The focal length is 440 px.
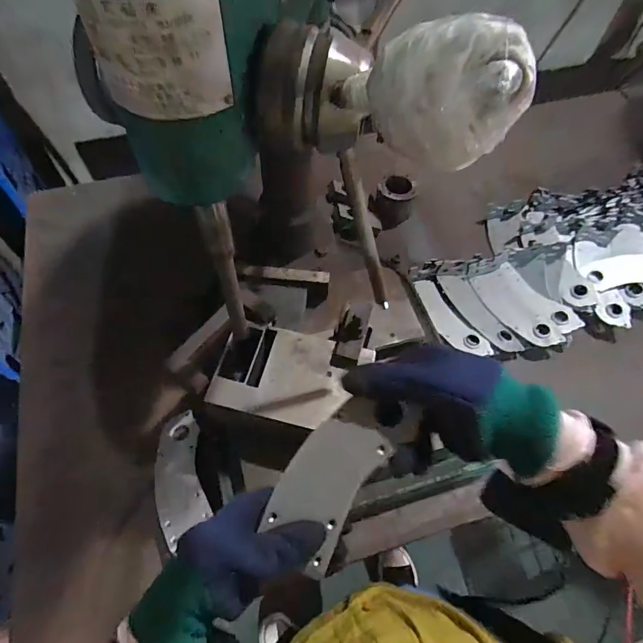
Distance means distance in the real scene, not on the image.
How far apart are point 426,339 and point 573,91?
1457 millimetres

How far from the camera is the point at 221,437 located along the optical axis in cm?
59.7

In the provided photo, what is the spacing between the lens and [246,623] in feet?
3.788

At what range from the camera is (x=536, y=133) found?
1108mm

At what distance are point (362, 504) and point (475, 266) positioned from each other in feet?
1.680

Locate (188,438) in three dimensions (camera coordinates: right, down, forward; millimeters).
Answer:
(-187, 164, 624)

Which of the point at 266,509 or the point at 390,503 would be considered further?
the point at 390,503

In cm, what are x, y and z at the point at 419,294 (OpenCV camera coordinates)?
(16.9, -4.6, 76.4)

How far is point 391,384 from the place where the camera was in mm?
342

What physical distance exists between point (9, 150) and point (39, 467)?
2.572 feet

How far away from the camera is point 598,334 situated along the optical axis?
2.477 ft

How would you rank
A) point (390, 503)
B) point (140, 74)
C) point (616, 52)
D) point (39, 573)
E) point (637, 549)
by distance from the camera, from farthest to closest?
point (616, 52) > point (39, 573) > point (390, 503) > point (637, 549) > point (140, 74)

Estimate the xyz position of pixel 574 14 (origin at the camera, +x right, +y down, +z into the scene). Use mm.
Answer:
(767, -932, 1347)

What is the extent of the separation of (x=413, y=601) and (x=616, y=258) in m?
0.665

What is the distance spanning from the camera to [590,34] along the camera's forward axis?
1425 mm

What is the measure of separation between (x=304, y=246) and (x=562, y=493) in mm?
469

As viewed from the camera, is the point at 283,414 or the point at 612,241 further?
the point at 612,241

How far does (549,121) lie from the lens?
107.8 cm

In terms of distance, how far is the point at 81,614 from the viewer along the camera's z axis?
0.557 meters

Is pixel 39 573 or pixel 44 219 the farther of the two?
pixel 44 219

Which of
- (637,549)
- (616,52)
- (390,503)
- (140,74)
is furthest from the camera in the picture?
(616,52)

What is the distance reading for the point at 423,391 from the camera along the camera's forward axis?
0.333 metres

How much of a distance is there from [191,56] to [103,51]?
42mm
